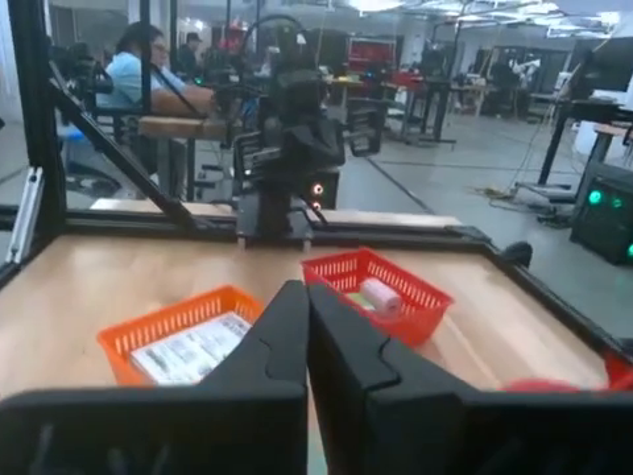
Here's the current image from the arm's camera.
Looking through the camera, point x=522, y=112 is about 492.0 cm away.
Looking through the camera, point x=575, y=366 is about 50.3 cm away.
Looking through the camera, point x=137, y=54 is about 178.3 cm away.
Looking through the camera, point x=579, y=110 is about 387.3 cm away.
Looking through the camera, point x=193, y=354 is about 37.8 cm away.
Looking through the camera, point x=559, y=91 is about 404.0 cm away.
